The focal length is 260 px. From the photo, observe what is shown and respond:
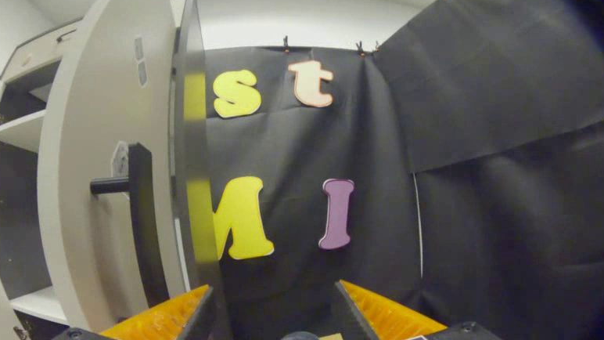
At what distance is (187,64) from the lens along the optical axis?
357 mm

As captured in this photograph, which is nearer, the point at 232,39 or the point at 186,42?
the point at 186,42

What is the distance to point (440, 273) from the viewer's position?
845 mm

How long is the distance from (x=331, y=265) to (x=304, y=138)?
1.836 ft

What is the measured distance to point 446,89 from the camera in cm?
75.5

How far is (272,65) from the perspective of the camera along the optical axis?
3.331 feet

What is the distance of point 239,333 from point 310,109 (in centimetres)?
104.8

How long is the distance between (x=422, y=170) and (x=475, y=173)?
25.2 cm

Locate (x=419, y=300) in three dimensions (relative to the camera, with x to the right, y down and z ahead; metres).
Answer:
(0.581, 0.661, 0.934)

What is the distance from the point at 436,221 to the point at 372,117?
21.36 inches

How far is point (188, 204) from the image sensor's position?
0.31m

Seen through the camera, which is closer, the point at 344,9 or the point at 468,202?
the point at 468,202

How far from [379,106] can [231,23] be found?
859 mm

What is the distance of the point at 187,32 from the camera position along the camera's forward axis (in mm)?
356

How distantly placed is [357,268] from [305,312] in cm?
29.3

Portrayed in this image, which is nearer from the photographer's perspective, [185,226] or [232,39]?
[185,226]

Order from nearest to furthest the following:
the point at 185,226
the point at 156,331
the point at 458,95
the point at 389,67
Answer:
the point at 156,331 → the point at 185,226 → the point at 458,95 → the point at 389,67

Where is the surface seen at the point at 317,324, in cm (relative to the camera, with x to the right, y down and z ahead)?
(9.0, 71.8, 85.8)

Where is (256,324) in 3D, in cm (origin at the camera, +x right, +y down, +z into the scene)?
(-15.6, 67.9, 79.0)

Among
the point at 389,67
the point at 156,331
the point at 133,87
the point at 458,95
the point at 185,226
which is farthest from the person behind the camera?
the point at 389,67

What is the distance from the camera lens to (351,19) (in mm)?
1184

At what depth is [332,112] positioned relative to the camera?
3.258ft

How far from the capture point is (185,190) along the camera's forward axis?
309 mm
